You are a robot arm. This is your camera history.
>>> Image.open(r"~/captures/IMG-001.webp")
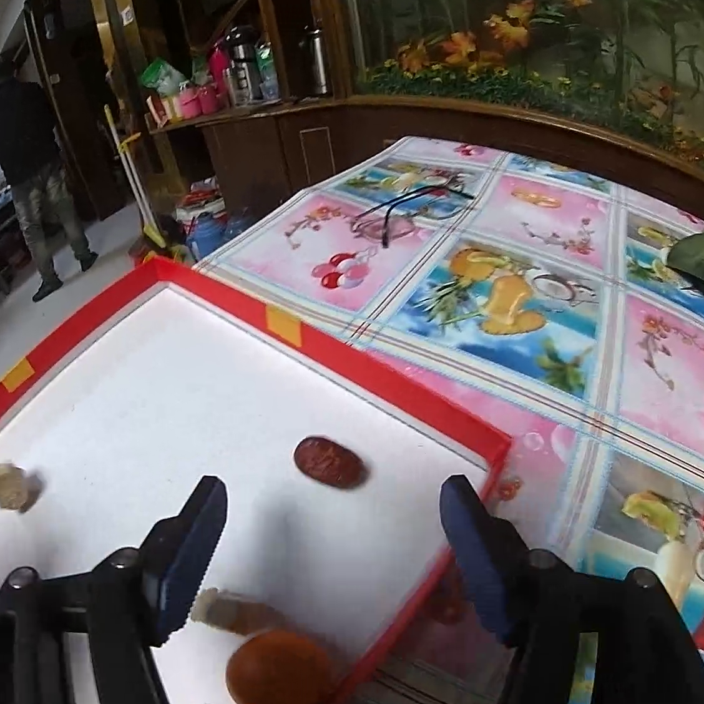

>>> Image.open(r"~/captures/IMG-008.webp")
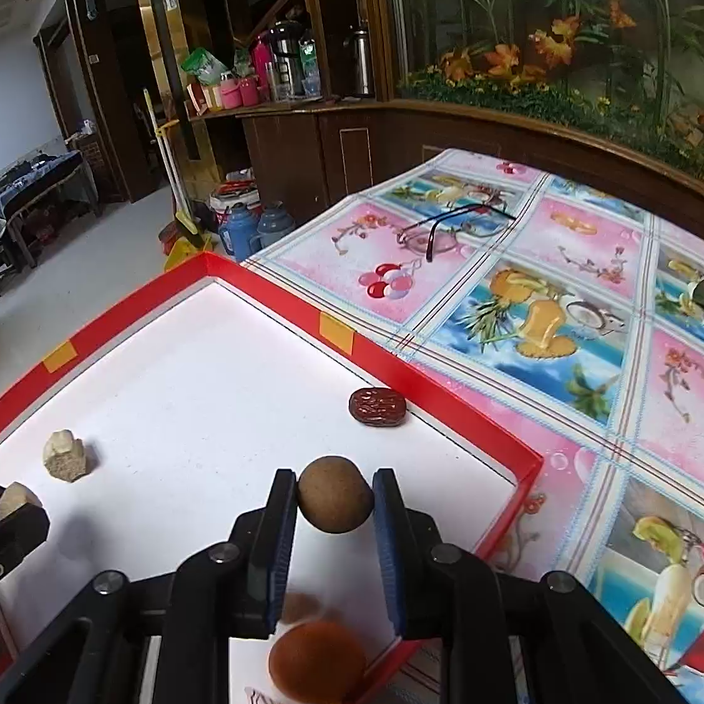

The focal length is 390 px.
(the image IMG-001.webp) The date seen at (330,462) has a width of 1.8 cm.
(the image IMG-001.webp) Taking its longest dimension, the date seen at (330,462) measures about 3.3 cm.
